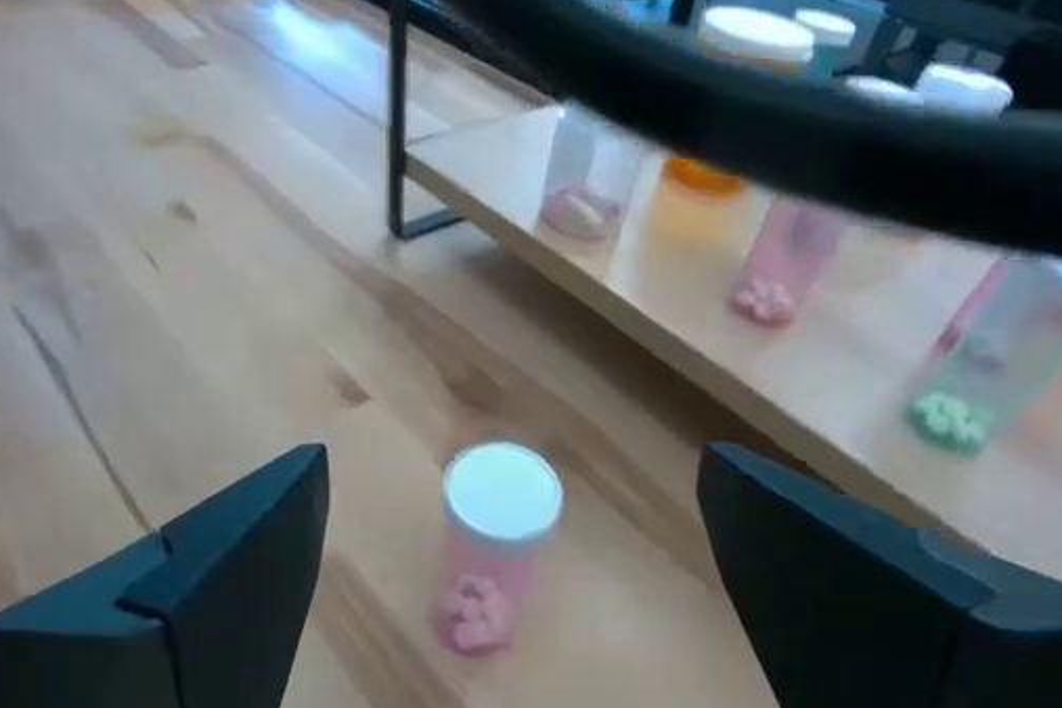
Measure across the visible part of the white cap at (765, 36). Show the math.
Real size ≈ 4.4 cm
Endpoints: (700, 25), (813, 44)
Apparent size = √((813 - 700)² + (44 - 25)²) = 115 px
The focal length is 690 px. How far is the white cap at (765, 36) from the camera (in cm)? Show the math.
Distance = focal length · real size / apparent size = 690 · 4.4 / 115 = 26.4 cm
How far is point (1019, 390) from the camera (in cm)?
18.3
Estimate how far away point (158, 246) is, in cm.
30.8
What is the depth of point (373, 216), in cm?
34.5
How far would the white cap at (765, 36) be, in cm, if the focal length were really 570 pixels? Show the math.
Distance = focal length · real size / apparent size = 570 · 4.4 / 115 = 21.8 cm
